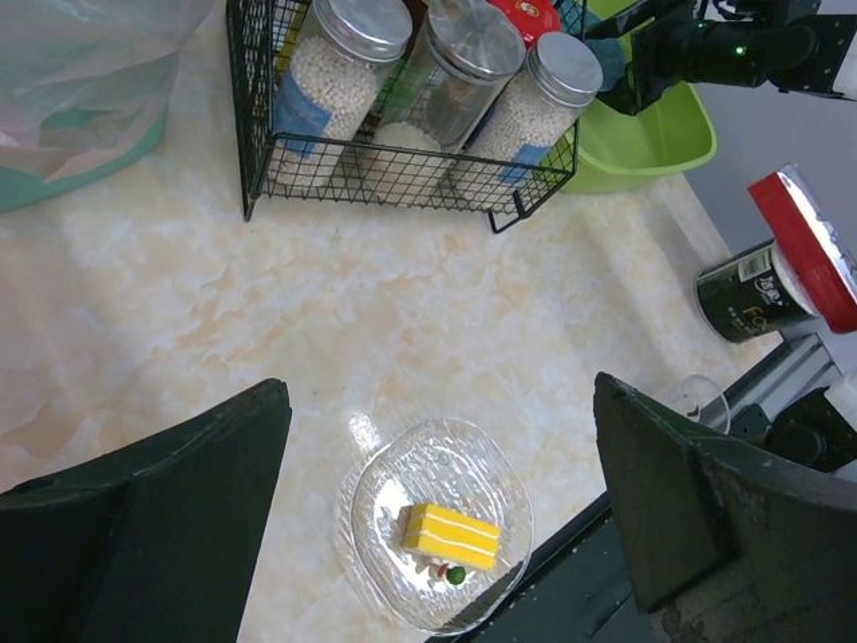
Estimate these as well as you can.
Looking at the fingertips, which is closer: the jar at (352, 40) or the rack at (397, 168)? The jar
